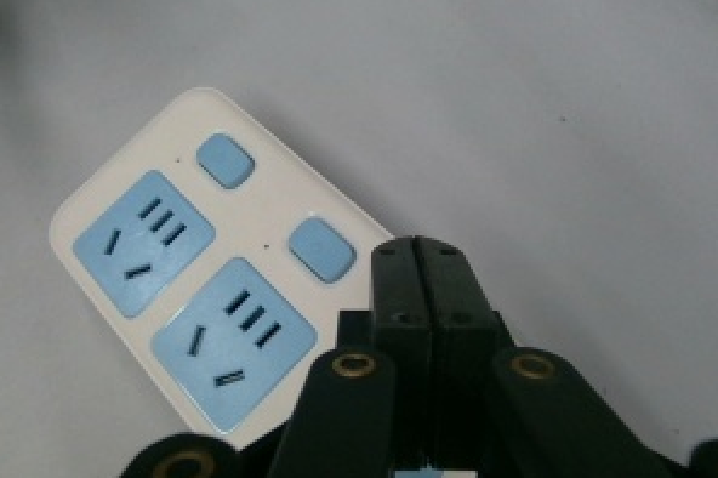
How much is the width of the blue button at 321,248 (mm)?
12 mm

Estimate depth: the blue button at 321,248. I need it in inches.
5.5 in

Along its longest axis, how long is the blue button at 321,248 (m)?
0.018 m

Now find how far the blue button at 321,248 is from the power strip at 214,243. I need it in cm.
3.1 cm

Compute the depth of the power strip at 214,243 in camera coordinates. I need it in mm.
147 mm

